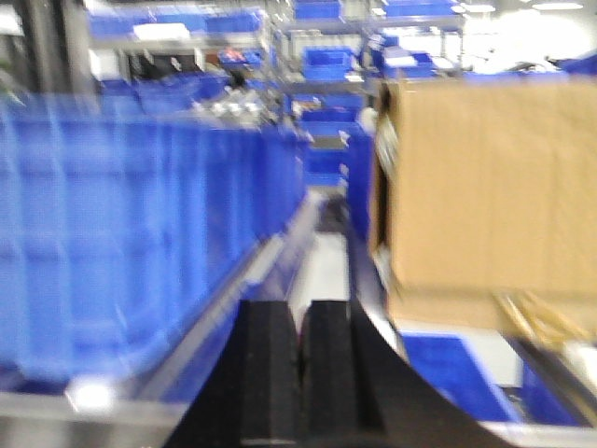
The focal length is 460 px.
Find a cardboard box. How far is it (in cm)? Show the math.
Location: (483, 207)
Endpoints: (483, 84), (483, 327)
Apparent size = 327 − 84 = 243 px
Physical size ≈ 18.0 cm
Distance from the camera = focal length × physical size / apparent size = 460 × 18.0 / 243 = 34.1 cm
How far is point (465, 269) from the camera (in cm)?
34.6
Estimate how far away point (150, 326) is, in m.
0.306
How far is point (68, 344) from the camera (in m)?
0.275
